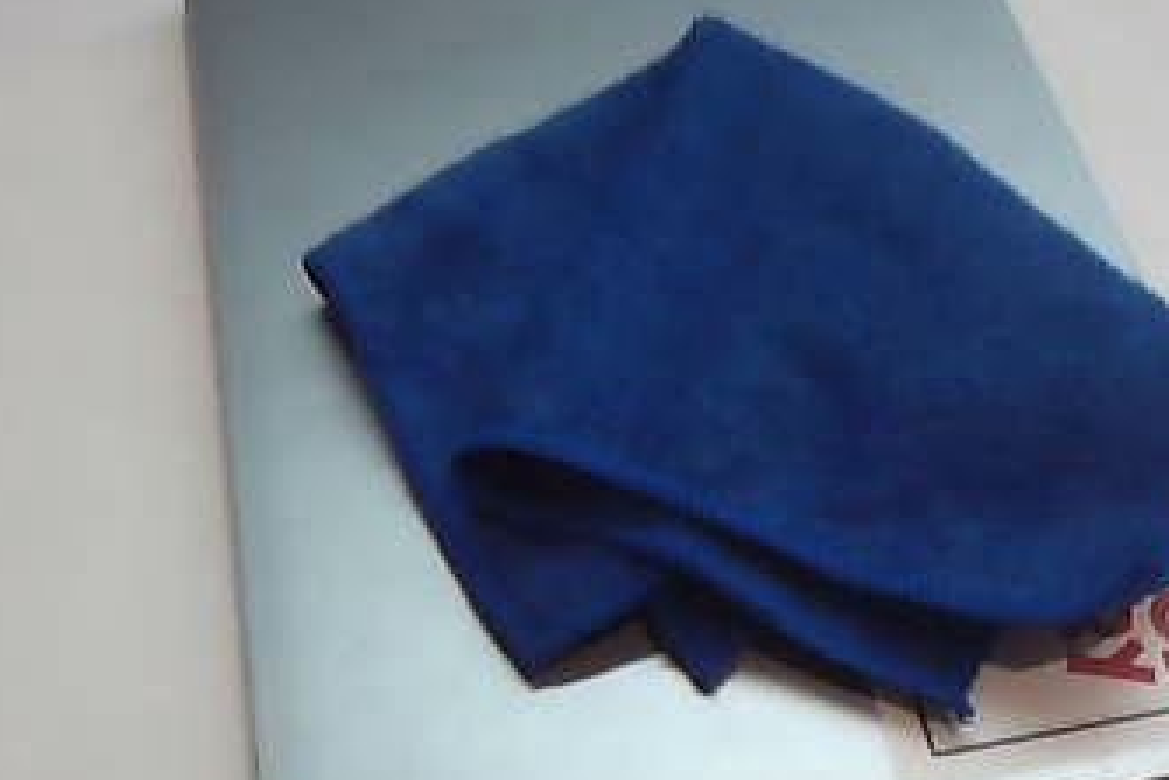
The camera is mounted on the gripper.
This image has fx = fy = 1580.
Turn the picture a quarter turn counterclockwise: would the laptop at column 379, row 652 be below or above the blue rag at column 789, row 369?

Below.

If you walked around to the far side and faced the camera, would the blue rag at column 789, row 369 be on your left or right relative to the laptop at column 379, row 652?

Left.

